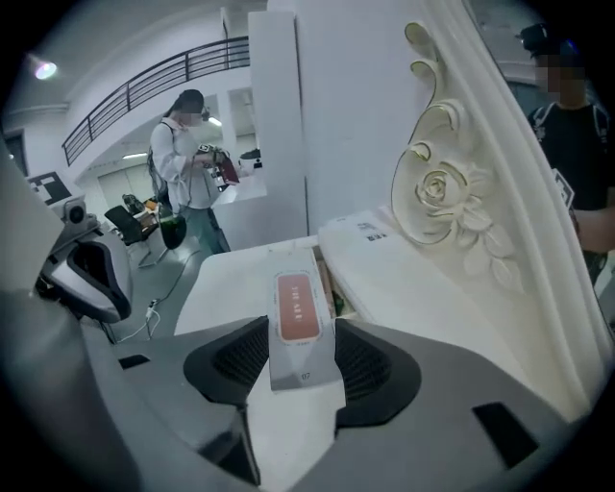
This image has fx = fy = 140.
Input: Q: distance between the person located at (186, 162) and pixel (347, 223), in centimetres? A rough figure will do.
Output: 89 cm.
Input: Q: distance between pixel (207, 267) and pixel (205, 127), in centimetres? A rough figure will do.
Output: 410 cm.
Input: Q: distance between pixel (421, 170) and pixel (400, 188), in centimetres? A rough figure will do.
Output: 5 cm.
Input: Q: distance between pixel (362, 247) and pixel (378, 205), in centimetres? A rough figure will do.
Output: 14 cm.
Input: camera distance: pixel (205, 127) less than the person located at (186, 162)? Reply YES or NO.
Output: NO.
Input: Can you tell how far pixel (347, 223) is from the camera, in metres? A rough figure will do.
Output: 0.26 m.
